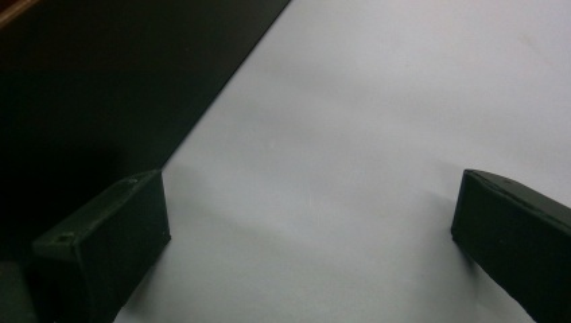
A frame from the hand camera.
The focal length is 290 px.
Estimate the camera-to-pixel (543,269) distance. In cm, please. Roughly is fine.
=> Approx. 6 centimeters
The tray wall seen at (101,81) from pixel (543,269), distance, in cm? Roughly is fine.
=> Approx. 12 centimeters
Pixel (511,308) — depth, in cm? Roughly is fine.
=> Approx. 8 centimeters
